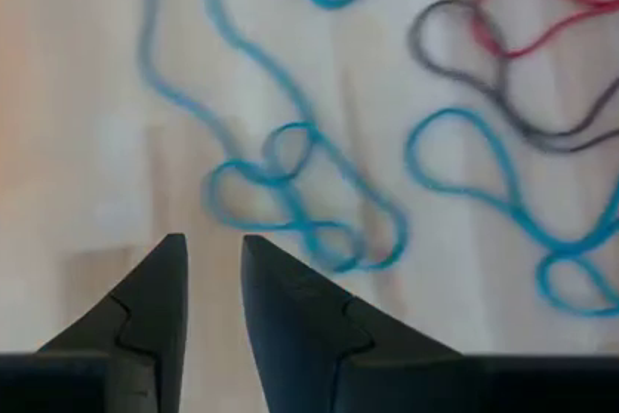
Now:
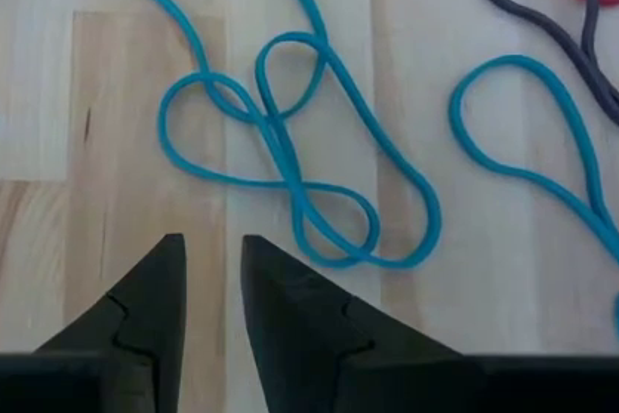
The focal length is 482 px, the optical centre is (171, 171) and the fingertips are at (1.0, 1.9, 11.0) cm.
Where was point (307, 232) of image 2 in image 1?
[313, 254]
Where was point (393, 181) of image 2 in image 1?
[370, 212]
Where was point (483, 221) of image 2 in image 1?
[437, 228]
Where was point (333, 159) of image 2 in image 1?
[327, 203]
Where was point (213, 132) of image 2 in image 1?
[245, 197]
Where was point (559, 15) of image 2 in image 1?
[480, 71]
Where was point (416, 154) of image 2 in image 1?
[385, 190]
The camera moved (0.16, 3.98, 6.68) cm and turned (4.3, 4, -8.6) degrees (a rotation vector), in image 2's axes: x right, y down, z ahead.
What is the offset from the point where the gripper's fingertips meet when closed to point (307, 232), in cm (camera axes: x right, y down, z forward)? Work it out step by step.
Same point in image 1: (313, 254)
Lens distortion: small
Without the rotation = (313, 254) rotated by (-4.3, -4, 8.6) degrees = (263, 308)
Shift in y = 308 - 232 = 76 px
Pixels from centre = 308 - 171 = 137 px
Depth = (focal length · move down - pixels from centre · move ahead) / shift = (482 · 3.98 - 137 · 6.68) / 76 = (1918.36 - 915.16) / 76 = 1003.2 / 76 = 13.2 cm
Right of the camera = (x - centre x) · depth / focal length = (307 - 171) · 13.2 / 482 = 3.7 cm
Down from the camera = (y - centre y) · depth / focal length = (232 - 171) · 13.2 / 482 = 1.7 cm
From the fingertips = (right, down, depth) - fingertips = (3.7, 1.7, 13.2) - (1.0, 1.9, 11.0) = (2.7, -0.2, 2.2) cm
Between the fingers? no
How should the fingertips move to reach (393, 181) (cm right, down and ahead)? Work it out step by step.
Same point in image 1: (370, 212)
Lens distortion: small
Without the rotation = (370, 212) rotated by (-4.3, -4, 8.6) degrees = (323, 274)
Shift in y = 274 - 181 = 93 px
Pixels from centre = 274 - 171 = 103 px
Depth = (focal length · move down - pixels from centre · move ahead) / shift = (482 · 3.98 - 103 · 6.68) / 93 = (1918.36 - 688.04) / 93 = 1230.32 / 93 = 13.2 cm
Right of the camera = (x - centre x) · depth / focal length = (393 - 171) · 13.2 / 482 = 6.1 cm
Down from the camera = (y - centre y) · depth / focal length = (181 - 171) · 13.2 / 482 = 0.3 cm
From the fingertips = (right, down, depth) - fingertips = (6.1, 0.3, 13.2) - (1.0, 1.9, 11.0) = (5.1, -1.6, 2.2) cm
Between the fingers? no
